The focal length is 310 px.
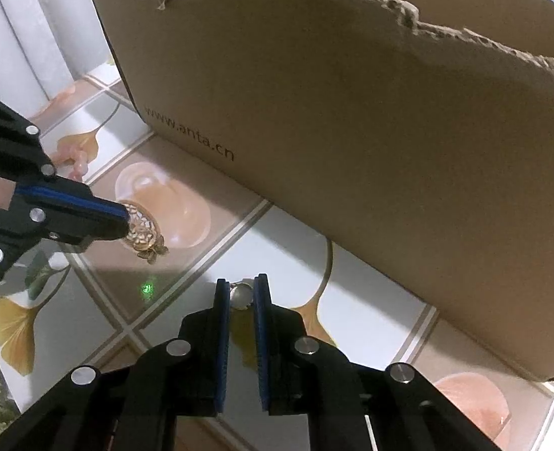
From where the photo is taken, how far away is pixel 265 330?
0.302 feet

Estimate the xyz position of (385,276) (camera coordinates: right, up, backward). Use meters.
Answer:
(0.050, -0.024, -0.136)

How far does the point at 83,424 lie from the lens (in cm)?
4.8

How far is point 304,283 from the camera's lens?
13.6cm

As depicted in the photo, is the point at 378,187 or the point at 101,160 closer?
the point at 378,187

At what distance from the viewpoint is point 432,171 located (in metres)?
0.078

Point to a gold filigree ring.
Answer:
[141, 234]

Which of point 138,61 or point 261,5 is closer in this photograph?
point 261,5

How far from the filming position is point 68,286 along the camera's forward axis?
133 mm

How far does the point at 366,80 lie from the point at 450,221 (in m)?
0.049

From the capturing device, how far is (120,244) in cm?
14.7

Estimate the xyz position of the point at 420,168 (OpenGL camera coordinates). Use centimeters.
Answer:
(4.1, 1.6, -8.0)

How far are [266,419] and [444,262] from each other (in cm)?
8.9

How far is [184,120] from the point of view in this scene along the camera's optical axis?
0.495 feet

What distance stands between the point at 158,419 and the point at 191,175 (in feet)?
0.455

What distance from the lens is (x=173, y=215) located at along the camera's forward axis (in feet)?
0.514

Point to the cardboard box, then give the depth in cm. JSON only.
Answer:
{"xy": [393, 141], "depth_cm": 8.0}

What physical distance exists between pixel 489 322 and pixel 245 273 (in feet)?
0.366
